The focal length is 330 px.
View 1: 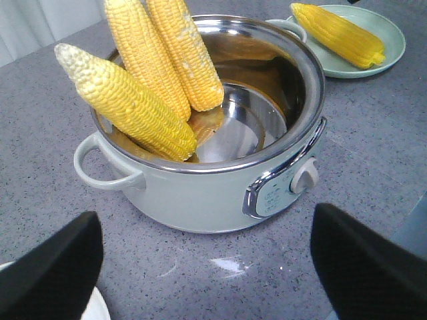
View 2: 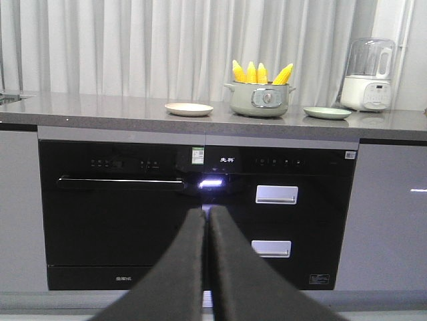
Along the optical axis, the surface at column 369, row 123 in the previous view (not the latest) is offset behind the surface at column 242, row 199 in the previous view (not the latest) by 0.17 meters.
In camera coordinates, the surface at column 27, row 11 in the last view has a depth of 1.61 meters.
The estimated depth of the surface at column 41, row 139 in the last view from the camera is 1.15 meters.
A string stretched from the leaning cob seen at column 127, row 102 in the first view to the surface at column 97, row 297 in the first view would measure 0.19 meters.
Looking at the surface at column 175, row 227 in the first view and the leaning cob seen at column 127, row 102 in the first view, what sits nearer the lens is the leaning cob seen at column 127, row 102 in the first view.
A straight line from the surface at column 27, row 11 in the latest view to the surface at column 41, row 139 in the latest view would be 0.84 meters long.
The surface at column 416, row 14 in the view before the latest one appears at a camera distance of 0.63 meters.
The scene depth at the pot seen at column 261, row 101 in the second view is 1.27 meters.
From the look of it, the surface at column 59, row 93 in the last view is 1.74 meters from the camera.
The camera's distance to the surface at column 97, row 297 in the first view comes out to 0.32 meters.
